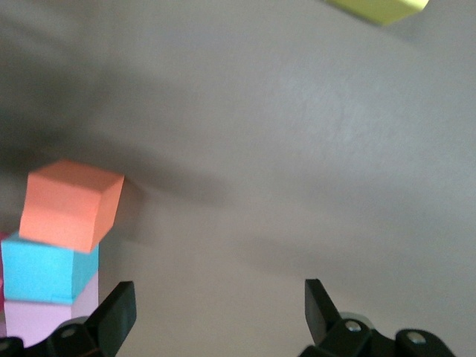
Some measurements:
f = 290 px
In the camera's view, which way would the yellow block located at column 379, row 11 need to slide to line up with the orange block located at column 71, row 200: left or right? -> left
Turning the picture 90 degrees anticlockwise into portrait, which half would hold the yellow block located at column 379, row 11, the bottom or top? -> top
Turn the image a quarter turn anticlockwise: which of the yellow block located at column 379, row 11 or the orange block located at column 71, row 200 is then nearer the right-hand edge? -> the orange block
